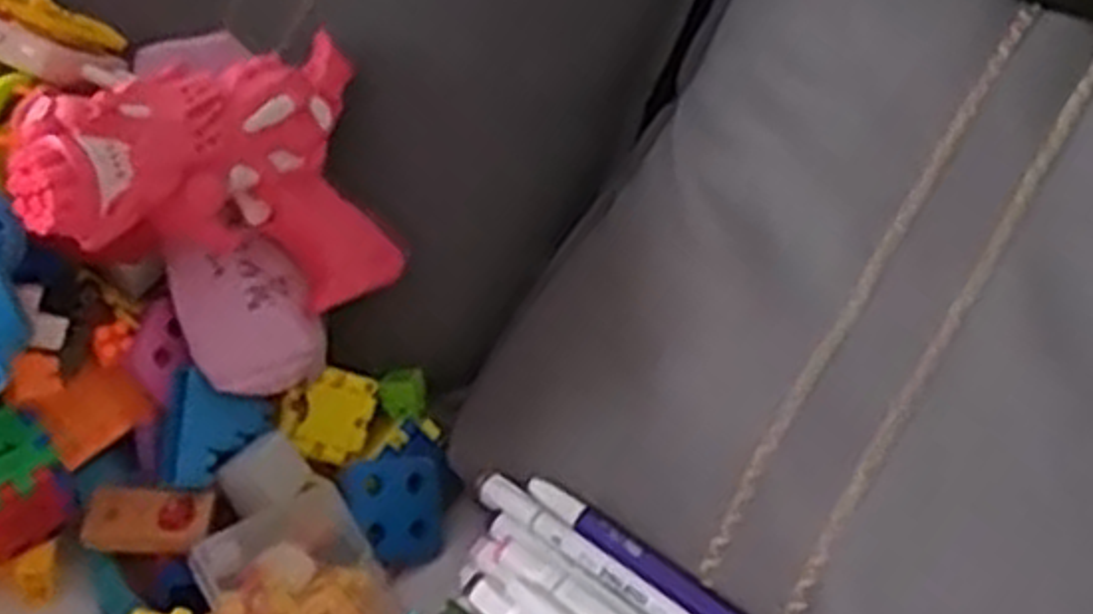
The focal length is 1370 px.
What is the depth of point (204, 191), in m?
0.654
